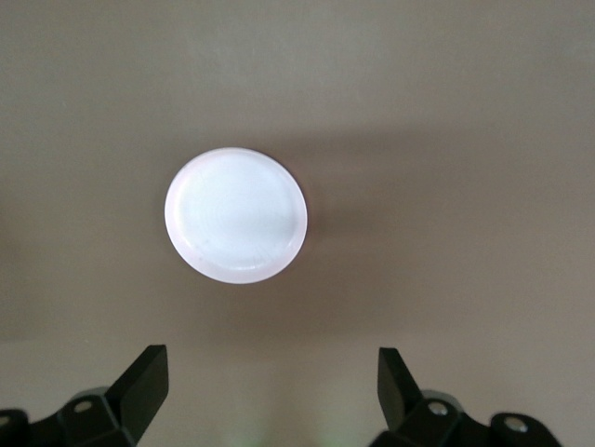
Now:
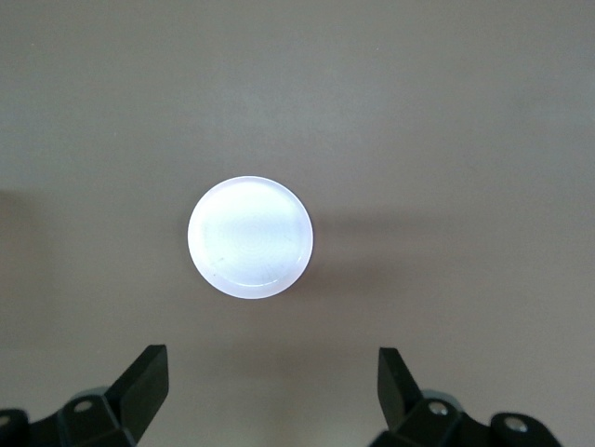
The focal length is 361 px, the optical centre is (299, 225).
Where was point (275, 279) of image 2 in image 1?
[268, 260]
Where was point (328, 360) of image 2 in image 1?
[330, 338]
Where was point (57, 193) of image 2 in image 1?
[9, 178]
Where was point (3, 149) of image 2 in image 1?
out of view
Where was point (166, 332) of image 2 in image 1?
[158, 319]
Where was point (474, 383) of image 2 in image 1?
[483, 351]
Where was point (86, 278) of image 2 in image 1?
[61, 269]
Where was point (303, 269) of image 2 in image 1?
[298, 248]
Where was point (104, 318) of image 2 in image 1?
[87, 308]
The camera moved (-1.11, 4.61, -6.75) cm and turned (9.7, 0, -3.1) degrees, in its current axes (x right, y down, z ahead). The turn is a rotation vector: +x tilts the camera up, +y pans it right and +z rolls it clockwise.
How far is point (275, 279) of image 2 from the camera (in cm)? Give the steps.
In image 1: (268, 260)
Lens distortion: small
Corrected for the turn = (268, 260) rotated by (-9.7, 0, 3.1) degrees = (263, 321)
Shift in y = 321 − 279 = 42 px
Pixels from centre = 321 − 225 = 96 px
Depth = (focal length × move down − pixels from centre × move ahead) / shift = (361 × 4.61 − 96 × (-6.75)) / 42 = (1664.21 − (-648)) / 42 = 2312.21 / 42 = 55.1 cm
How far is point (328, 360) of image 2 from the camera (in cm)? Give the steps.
In image 1: (330, 338)
Lens distortion: small
Corrected for the turn = (330, 338) rotated by (-9.7, 0, 3.1) degrees = (324, 411)
Shift in y = 411 − 360 = 51 px
Pixels from centre = 411 − 225 = 186 px
Depth = (focal length × move down − pixels from centre × move ahead) / shift = (361 × 4.61 − 186 × (-6.75)) / 51 = (1664.21 − (-1255.5)) / 51 = 2919.71 / 51 = 57.2 cm
